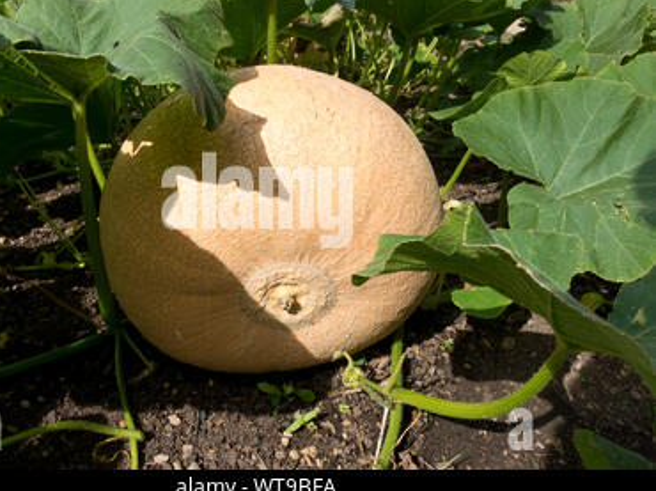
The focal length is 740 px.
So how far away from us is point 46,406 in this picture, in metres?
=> Somewhere near 0.851 m.
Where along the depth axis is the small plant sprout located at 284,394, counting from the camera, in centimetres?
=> The depth is 87.2 cm.
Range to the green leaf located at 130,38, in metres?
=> I'd estimate 0.740 m.
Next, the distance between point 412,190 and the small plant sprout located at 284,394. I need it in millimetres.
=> ~282 mm
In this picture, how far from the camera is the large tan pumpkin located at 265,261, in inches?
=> Approximately 31.9 in.
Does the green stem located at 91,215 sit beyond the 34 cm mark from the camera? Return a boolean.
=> True
